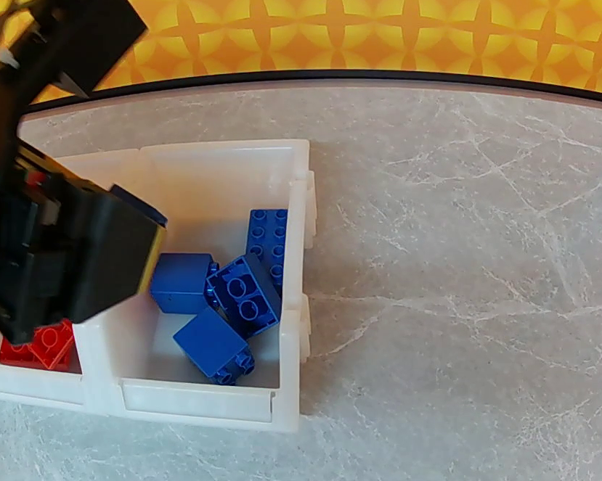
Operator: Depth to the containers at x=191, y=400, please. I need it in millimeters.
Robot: That's 265 millimeters.
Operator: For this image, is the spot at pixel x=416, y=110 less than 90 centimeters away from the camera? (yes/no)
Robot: Yes
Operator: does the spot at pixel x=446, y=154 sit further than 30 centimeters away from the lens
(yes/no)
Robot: Yes
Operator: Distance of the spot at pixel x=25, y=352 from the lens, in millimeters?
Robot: It's roughly 307 millimeters from the lens.
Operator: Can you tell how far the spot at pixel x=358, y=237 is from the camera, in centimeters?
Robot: 37.1 centimeters, roughly.
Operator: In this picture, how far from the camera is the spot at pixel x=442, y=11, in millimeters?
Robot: The depth is 435 millimeters.
